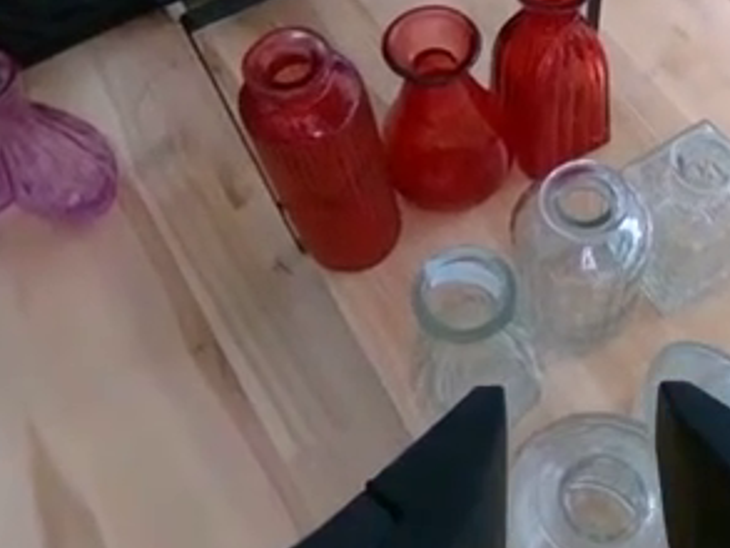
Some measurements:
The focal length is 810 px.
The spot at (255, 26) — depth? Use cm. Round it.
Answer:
57 centimetres
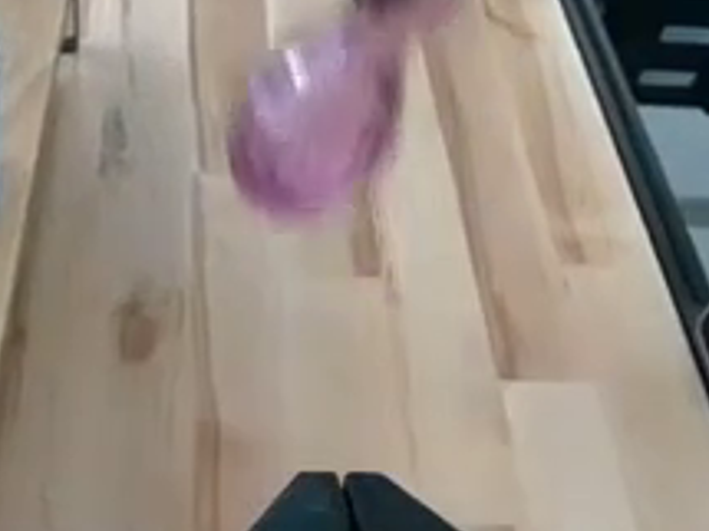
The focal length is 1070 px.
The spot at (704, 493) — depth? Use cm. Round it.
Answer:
45 centimetres
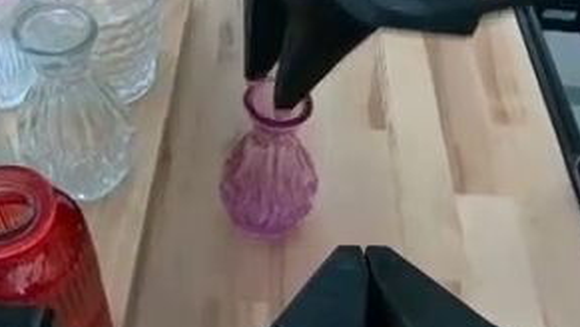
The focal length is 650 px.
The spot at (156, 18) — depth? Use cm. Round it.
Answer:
39 centimetres
